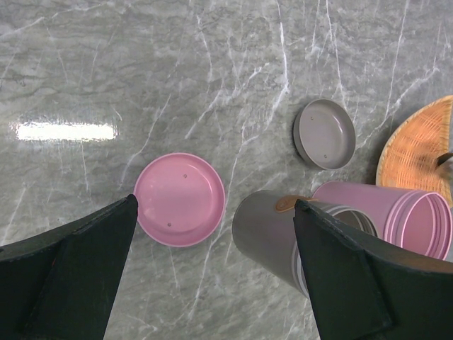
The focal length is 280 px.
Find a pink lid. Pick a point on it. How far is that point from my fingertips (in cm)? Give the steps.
Where the fingertips would meet: pixel (214, 204), depth ~ 14.9 cm
Pink lid: pixel (180, 193), depth ~ 35.1 cm
Ahead = object depth - fingertip depth = 35.1 - 14.9 = 20.2 cm
Right of the fingertips ~ -5.1 cm
Down from the fingertips ~ 0.9 cm
Distance = sqrt(ahead**2 + right**2 + down**2) = sqrt(20.2**2 + (-5.1)**2 + 0.9**2) = 20.9 cm
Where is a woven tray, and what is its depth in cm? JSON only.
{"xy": [406, 166], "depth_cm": 53.7}
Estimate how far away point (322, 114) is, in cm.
44.3
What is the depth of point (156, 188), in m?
0.339
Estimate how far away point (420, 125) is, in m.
0.517
